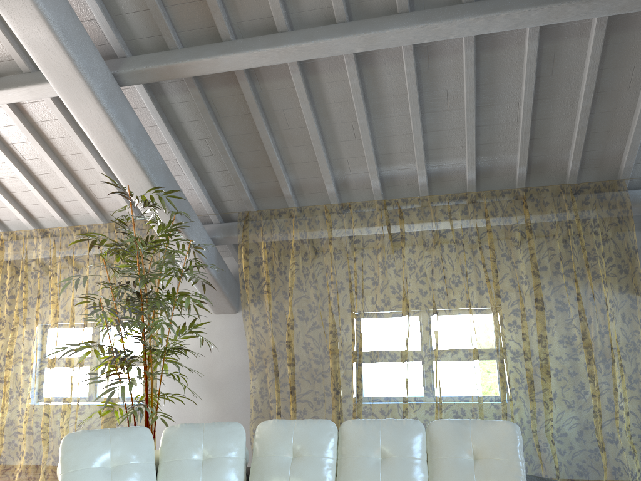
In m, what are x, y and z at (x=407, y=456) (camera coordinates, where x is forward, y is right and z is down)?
(2.90, 0.45, 1.13)

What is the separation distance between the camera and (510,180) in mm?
5014

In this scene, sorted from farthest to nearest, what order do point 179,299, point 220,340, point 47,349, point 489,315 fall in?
1. point 47,349
2. point 489,315
3. point 220,340
4. point 179,299

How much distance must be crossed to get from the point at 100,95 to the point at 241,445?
2.59 metres

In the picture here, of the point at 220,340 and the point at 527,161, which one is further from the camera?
the point at 220,340

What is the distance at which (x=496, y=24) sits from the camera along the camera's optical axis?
11.7 feet

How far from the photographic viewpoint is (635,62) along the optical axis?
3.99 metres

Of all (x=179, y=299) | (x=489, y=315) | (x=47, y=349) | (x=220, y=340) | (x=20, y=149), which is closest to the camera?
(x=179, y=299)

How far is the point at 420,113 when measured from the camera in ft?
14.8

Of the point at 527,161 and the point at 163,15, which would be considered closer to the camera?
the point at 163,15

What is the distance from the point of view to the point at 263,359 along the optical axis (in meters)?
10.9

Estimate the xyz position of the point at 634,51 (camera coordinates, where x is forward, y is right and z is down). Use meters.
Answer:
(3.92, 2.22, -1.33)

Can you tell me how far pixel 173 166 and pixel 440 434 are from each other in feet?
11.6

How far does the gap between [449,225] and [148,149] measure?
7.32m

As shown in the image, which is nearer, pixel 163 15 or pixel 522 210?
pixel 163 15

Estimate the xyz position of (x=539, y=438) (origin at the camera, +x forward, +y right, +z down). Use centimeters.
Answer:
(916, 362, 327)

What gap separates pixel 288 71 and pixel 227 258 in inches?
106

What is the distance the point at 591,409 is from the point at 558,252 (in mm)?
2764

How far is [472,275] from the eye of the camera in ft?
35.0

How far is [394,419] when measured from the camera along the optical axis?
3.06 metres

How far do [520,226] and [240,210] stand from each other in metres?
6.69

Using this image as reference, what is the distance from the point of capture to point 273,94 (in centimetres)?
449

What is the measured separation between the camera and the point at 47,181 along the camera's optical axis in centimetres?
557
